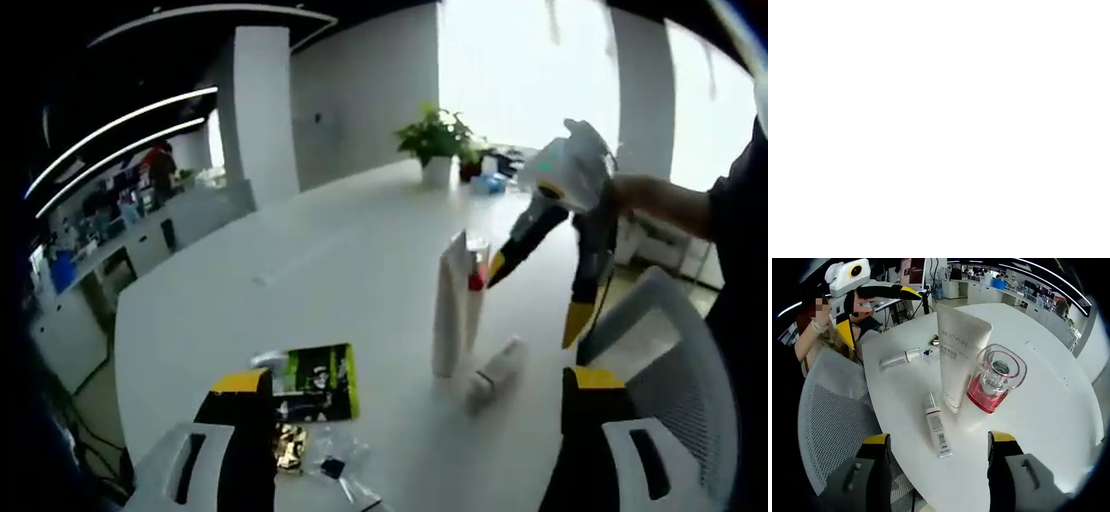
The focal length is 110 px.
Operator: How far into the scene is the white tube @ x=958, y=353, counting from the camera? No need to be exact.
Robot: 102 mm
Operator: Which is closer: the small tube @ x=899, y=358, the slim tube @ x=936, y=426?
Robot: the slim tube
Operator: Estimate the distance between the camera and the red-based bottle @ x=994, y=382. No need to be exact.
Robot: 79 mm
Operator: What's the depth of the spot at x=928, y=339 in this frame? No need to be exact.
Robot: 360 mm
Operator: How far is the spot at x=1018, y=427 from where the picture was taken? No need to be exact.
Robot: 187 mm
Operator: Need depth of the spot at x=867, y=391 from the camera. No need to be exact.
Robot: 276 mm
Operator: How far does the camera sit from the spot at x=952, y=380? No need to be exact.
Robot: 134 mm
Operator: I'd like the distance from the camera to the spot at x=1027, y=439. No need to be exact.
Robot: 168 mm
